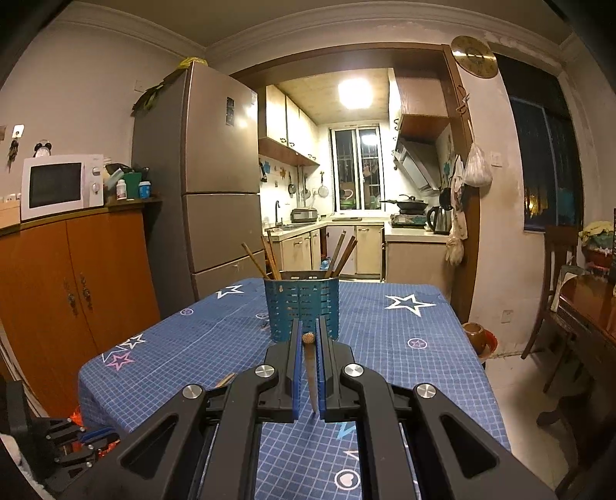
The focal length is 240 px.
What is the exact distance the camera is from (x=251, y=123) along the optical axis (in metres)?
1.225

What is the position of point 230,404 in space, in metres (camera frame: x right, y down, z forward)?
(-0.023, 0.044, 0.060)

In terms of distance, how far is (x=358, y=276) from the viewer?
3.234 meters

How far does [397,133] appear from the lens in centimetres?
177.2

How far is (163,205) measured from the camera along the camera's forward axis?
3.201ft

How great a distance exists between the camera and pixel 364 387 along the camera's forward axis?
69 mm

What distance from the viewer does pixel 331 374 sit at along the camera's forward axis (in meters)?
0.081

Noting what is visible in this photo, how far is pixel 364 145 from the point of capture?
10.803 ft

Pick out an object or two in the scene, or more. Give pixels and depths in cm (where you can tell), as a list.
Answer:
- dark wooden side table (589, 309)
- chopstick (310, 370)
- chair (553, 269)
- blue perforated utensil holder (302, 309): 46.0 cm

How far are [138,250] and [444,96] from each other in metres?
2.131

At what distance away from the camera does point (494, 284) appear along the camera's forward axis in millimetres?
1137

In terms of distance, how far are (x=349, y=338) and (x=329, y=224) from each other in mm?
2736

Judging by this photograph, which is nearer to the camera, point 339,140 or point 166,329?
point 166,329

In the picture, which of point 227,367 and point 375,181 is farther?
point 375,181

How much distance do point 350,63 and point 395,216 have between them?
1443mm

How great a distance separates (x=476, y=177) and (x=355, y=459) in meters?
1.381

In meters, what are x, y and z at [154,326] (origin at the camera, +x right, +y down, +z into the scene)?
(-0.429, 0.181, 0.549)

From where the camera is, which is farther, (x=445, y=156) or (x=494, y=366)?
(x=445, y=156)
